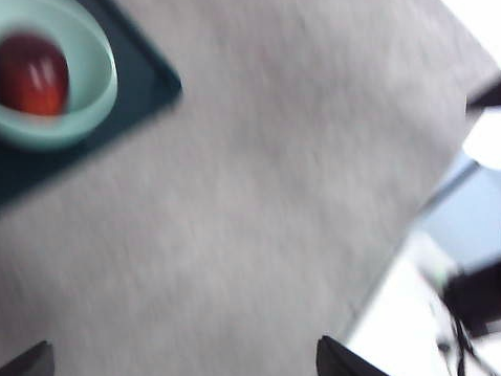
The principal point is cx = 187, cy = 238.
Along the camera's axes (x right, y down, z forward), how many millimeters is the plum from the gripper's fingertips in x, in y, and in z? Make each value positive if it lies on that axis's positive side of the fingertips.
(-112, -145, 215)

